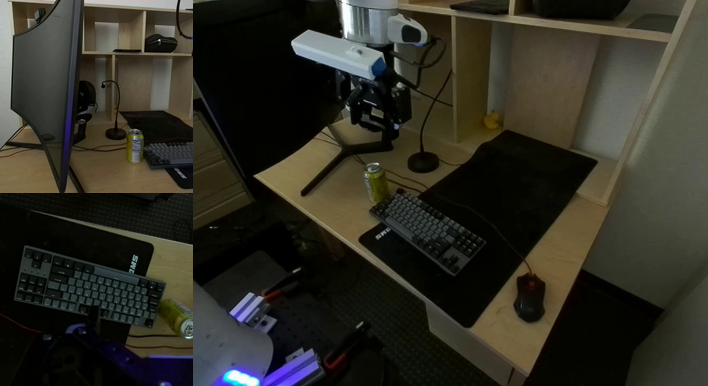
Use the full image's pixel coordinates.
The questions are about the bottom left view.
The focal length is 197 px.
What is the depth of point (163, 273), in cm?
53.8
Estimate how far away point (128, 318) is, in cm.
51.6
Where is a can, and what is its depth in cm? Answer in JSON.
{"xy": [178, 314], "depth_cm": 46.4}
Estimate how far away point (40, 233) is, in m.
0.460
